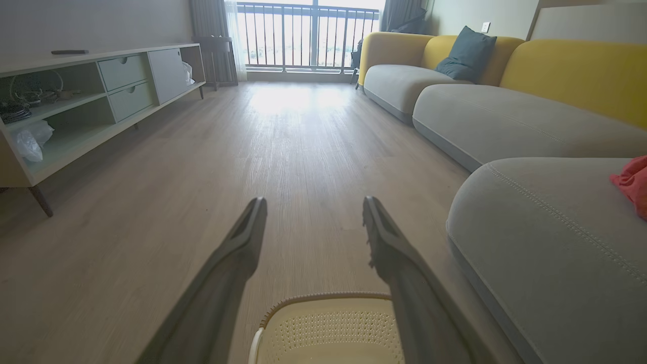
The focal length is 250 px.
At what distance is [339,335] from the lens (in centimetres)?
50.8

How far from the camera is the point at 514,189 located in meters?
0.505

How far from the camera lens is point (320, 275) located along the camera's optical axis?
67.4 cm

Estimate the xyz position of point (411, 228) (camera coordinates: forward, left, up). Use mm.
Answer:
(851, -308, -189)

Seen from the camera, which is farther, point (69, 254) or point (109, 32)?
point (109, 32)

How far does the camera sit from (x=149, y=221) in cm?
83.3

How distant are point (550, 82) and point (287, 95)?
199.0 cm

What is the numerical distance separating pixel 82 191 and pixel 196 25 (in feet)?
7.909

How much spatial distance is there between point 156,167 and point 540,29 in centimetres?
233.3

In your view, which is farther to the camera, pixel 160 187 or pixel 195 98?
pixel 195 98

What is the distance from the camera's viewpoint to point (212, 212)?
0.886 m

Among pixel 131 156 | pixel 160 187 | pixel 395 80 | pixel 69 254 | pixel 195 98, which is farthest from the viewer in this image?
pixel 195 98

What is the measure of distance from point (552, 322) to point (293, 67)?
3319 millimetres

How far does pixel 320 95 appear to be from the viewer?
8.255 ft

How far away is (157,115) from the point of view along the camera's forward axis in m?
1.831

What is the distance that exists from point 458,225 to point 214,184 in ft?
2.975

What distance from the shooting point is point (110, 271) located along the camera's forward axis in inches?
25.85

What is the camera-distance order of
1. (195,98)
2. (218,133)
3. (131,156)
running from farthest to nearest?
(195,98)
(218,133)
(131,156)

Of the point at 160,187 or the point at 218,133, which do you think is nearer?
the point at 160,187

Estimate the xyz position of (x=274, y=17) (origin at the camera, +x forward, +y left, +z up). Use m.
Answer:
(2.899, 0.561, 1.848)

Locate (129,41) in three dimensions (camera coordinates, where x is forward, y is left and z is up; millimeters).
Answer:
(1607, 1288, 889)

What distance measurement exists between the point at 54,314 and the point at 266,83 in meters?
2.778

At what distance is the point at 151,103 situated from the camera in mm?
1401
